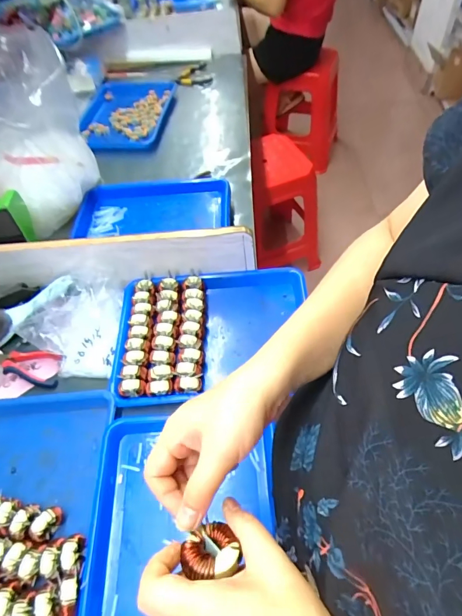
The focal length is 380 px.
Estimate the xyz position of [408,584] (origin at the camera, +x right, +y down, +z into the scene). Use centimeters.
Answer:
(7.7, 12.0, 16.5)

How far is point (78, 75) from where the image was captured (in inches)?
45.55

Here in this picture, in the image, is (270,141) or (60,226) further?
(270,141)

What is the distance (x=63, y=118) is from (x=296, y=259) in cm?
99.0

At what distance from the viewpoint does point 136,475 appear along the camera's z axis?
0.53m

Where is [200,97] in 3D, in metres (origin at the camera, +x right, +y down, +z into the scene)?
(-0.091, -0.634, 1.145)

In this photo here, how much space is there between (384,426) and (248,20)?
186.9 cm

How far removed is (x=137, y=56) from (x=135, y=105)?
0.921 ft

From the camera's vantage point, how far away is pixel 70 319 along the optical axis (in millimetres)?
630

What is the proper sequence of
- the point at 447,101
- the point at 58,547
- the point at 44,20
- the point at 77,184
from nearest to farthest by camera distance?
1. the point at 58,547
2. the point at 77,184
3. the point at 44,20
4. the point at 447,101

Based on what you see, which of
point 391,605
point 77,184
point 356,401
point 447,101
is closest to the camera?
point 391,605

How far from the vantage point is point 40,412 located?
609 millimetres

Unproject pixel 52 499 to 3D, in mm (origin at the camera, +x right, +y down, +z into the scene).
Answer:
(-251, 268, 532)

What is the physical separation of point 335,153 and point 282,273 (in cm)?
146.0

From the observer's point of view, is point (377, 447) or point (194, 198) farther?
point (194, 198)

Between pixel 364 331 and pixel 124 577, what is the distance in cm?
44.6

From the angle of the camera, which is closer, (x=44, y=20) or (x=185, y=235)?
(x=185, y=235)

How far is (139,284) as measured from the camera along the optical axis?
0.69m

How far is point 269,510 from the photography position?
0.43 metres

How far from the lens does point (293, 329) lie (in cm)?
33.0

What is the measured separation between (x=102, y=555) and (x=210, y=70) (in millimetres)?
1304

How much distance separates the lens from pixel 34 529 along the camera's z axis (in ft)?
1.57

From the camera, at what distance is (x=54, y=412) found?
0.61 m
